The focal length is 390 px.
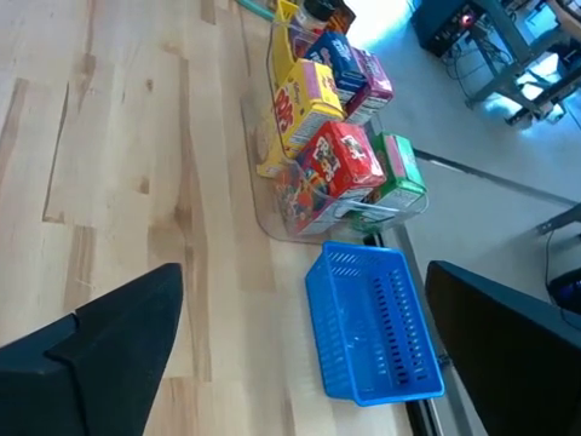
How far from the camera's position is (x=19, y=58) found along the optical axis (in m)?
0.386

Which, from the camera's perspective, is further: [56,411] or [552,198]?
[552,198]

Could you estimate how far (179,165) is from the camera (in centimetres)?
42.6

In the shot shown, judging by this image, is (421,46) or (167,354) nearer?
(167,354)

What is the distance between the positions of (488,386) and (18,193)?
36.7cm

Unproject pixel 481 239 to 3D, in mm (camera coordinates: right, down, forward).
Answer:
(1123, 125, 2363)

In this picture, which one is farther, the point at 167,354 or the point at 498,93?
the point at 498,93

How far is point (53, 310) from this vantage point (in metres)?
0.296

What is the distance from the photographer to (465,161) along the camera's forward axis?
275.1 centimetres

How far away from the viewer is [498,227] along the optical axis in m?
2.528

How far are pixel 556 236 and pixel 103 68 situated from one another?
3229mm

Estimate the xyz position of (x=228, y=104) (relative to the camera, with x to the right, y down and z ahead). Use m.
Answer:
(-0.082, -0.148, 0.513)

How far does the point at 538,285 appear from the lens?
2437 mm

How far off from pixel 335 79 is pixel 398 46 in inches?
121.39

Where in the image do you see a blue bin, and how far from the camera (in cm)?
[369, 321], 45.2 cm

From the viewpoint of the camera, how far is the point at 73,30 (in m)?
0.439

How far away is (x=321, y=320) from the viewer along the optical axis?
0.396 meters

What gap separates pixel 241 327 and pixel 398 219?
207mm
